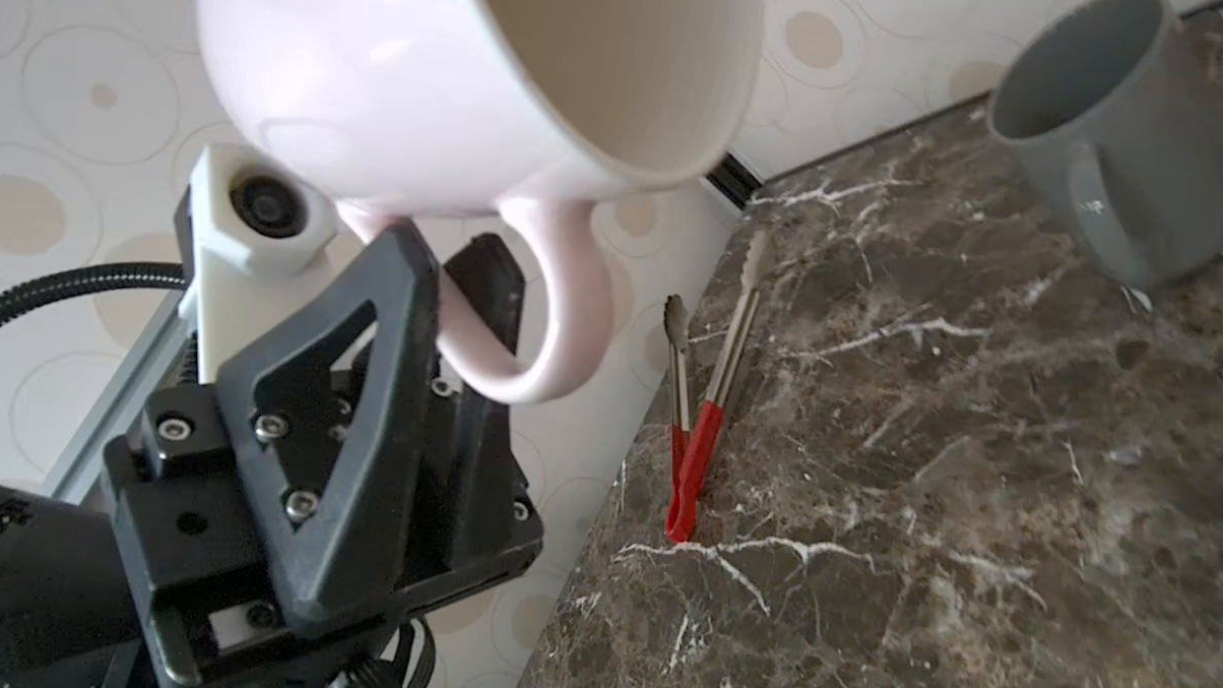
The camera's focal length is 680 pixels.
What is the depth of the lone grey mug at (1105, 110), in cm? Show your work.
True span ≈ 13.4 cm
Edges: (1053, 23), (1199, 266)
Span in pixels = √((1199 − 1053)² + (266 − 23)²) = 283 px
Depth = focal length × true span / span in pixels = 680 × 13.4 / 283 = 32.2 cm
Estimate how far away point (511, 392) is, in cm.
12.6
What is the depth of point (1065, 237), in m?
0.420
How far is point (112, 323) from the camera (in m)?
0.571
